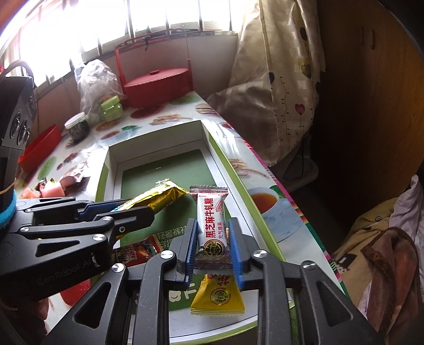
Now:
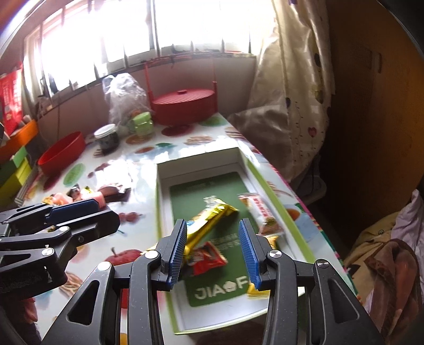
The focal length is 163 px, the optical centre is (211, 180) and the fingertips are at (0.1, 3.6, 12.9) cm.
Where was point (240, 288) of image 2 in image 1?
[186, 298]
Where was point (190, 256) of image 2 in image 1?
[121, 254]
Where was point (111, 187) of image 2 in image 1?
[70, 177]
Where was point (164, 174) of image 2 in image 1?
[119, 157]
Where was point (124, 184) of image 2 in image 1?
[83, 172]
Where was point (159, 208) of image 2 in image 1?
[104, 194]
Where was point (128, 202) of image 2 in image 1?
[85, 191]
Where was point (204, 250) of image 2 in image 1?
[140, 247]
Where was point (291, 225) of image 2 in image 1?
[257, 217]
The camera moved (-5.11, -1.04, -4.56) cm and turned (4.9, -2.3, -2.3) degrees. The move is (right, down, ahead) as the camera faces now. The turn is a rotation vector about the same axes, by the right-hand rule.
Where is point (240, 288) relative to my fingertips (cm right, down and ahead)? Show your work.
Same point in image 1: (186, 298)
Lens distortion: too large to triangulate
Estimated depth ≈ 14.5 cm
Right of the camera ≈ 3.1 cm
Down from the camera ≈ 11.5 cm
Offset = (right, down, depth) − fingertips = (3.1, 11.5, 14.5) − (0.1, 3.6, 12.9) = (3.0, 7.9, 1.6) cm
Is that point where the fingertips would close? no
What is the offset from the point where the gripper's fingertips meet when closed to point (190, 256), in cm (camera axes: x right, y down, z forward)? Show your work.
Same point in image 1: (121, 254)
Lens distortion: too large to triangulate
Estimated depth ≈ 15.3 cm
Right of the camera ≈ -2.1 cm
Down from the camera ≈ 7.8 cm
Offset = (right, down, depth) − fingertips = (-2.1, 7.8, 15.3) − (0.1, 3.6, 12.9) = (-2.2, 4.2, 2.4) cm
Is that point where the fingertips would close? no
